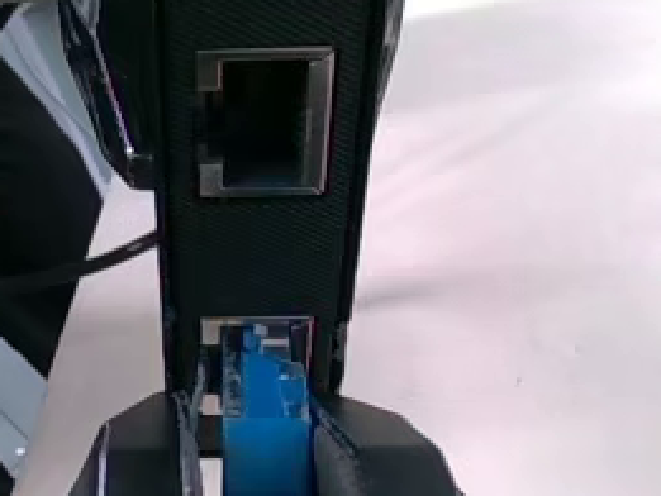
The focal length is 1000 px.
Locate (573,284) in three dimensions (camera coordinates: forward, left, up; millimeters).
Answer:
(303, -68, -11)

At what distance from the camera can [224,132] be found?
0.309 ft

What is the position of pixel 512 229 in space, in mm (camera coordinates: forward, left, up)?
(331, -56, 5)

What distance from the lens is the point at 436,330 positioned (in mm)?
302

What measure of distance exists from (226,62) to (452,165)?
0.936ft

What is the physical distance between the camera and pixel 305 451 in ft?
0.28

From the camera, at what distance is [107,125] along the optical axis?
0.375ft

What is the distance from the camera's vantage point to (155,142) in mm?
94

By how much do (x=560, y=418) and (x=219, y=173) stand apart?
0.19 m

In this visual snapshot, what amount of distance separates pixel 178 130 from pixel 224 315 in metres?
0.02

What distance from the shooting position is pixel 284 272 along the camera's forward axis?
10.1cm

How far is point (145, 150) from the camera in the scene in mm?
102

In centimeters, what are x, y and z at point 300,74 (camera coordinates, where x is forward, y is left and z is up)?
(9.3, 0.3, 1.5)

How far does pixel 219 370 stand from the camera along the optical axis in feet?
0.35

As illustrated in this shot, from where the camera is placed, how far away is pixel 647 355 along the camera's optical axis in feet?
0.89

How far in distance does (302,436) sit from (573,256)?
9.35 inches

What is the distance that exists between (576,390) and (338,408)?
18.9cm

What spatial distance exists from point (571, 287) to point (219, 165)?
22.2 centimetres
